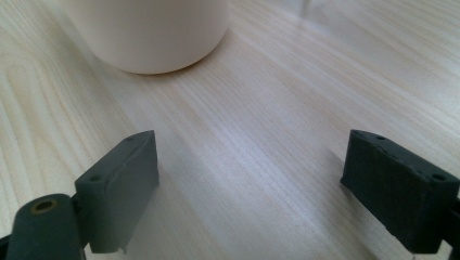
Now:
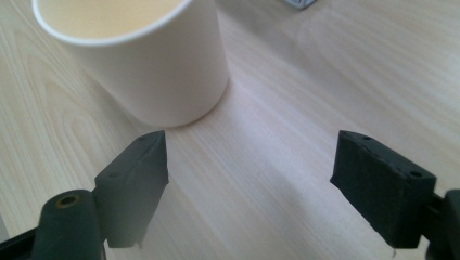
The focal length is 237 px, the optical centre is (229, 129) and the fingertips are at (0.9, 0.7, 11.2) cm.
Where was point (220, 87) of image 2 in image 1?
[218, 36]
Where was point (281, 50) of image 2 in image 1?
[292, 5]
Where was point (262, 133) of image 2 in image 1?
[272, 90]
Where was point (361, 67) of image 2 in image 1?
[390, 26]
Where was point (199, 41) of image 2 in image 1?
out of view
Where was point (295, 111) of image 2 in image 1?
[314, 66]
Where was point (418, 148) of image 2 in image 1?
out of view
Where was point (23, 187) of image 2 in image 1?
out of view
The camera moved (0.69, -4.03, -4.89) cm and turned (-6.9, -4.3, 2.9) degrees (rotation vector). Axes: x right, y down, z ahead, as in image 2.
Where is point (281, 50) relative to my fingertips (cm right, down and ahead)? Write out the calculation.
Same point in image 1: (292, 5)
Lens distortion: small
Without the rotation = (292, 5) rotated by (6.9, 4.3, -2.9) degrees = (309, -41)
Disparity in y = -41 − 50 = -91 px
Pixels from centre = -41 − 129 = -170 px
Depth = (focal length × move down − pixels from centre × move ahead) / disparity = (237 × (-4.03) − (-170) × (-4.89)) / (-91) = (-955.11 − 831.3) / (-91) = -1786.41 / (-91) = 19.6 cm
Right of the camera = (x − centre x) × depth / focal length = (281 − 229) × 19.6 / 237 = 4.3 cm
Down from the camera = (y − centre y) × depth / focal length = (50 − 129) × 19.6 / 237 = -6.5 cm
From the fingertips = (right, down, depth) − fingertips = (4.3, -6.5, 19.6) − (0.9, 0.7, 11.2) = (3.4, -7.2, 8.4) cm
Between the fingers? no
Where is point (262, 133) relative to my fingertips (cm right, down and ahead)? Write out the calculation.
Same point in image 1: (272, 90)
Lens distortion: small
Without the rotation = (272, 90) rotated by (6.9, 4.3, -2.9) degrees = (289, 56)
Disparity in y = 56 − 133 = -77 px
Pixels from centre = 56 − 129 = -73 px
Depth = (focal length × move down − pixels from centre × move ahead) / disparity = (237 × (-4.03) − (-73) × (-4.89)) / (-77) = (-955.11 − 356.97) / (-77) = -1312.08 / (-77) = 17.0 cm
Right of the camera = (x − centre x) × depth / focal length = (262 − 229) × 17.0 / 237 = 2.4 cm
Down from the camera = (y − centre y) × depth / focal length = (133 − 129) × 17.0 / 237 = 0.3 cm
From the fingertips = (right, down, depth) − fingertips = (2.4, 0.3, 17.0) − (0.9, 0.7, 11.2) = (1.5, -0.4, 5.8) cm
Between the fingers? no
